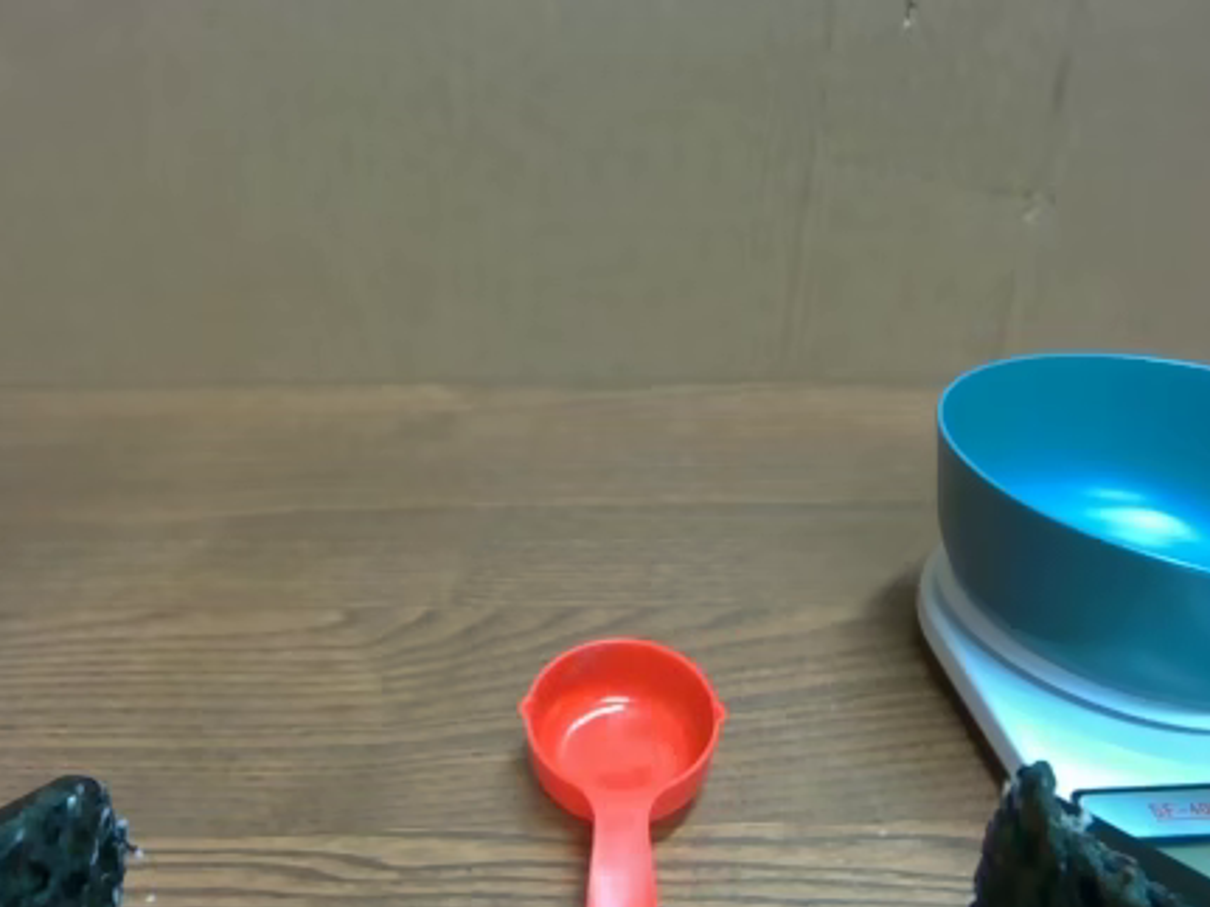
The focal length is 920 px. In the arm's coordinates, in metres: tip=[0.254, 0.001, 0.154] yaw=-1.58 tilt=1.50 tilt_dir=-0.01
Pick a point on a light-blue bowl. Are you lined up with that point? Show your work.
Light-blue bowl: at (1200, 520)
Where the gripper would land if lowered straight down: below the image
Error right in the image ≈ 0.264 m
Error up in the image ≈ 0.252 m
Image right, in the arm's axes = (cos(yaw), sin(yaw)) = (cos(-1.58), sin(-1.58)) = (-0.009, -1.000)
Image up, in the arm's axes = (-sin(yaw), cos(yaw)) = (1.000, -0.009)
Move = error right * image right + error up * image up = 0.264 * (-0.009, -1.000) + 0.252 * (1.000, -0.009) = (0.250, -0.266) m
Target = tip + move = (0.254, 0.001) + (0.250, -0.266) = (0.504, -0.265) m
Distance to move = sqrt(0.250^2 + (-0.266)^2) = 0.365 m
Lined up (within 0.02 m)? 0.365 >= 0.02, so no
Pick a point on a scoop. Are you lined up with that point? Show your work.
Scoop: at (621, 711)
Where the gripper would land if lowered straight down: below the image
Error right in the image ≈ 0.024 m
Error up in the image ≈ 0.178 m
Image right, in the arm's axes = (cos(yaw), sin(yaw)) = (cos(-1.58), sin(-1.58)) = (-0.009, -1.000)
Image up, in the arm's axes = (-sin(yaw), cos(yaw)) = (1.000, -0.009)
Move = error right * image right + error up * image up = 0.024 * (-0.009, -1.000) + 0.178 * (1.000, -0.009) = (0.178, -0.026) m
Target = tip + move = (0.254, 0.001) + (0.178, -0.026) = (0.432, -0.025) m
Distance to move = sqrt(0.178^2 + (-0.026)^2) = 0.180 m
Lined up (within 0.02 m)? 0.180 >= 0.02, so no
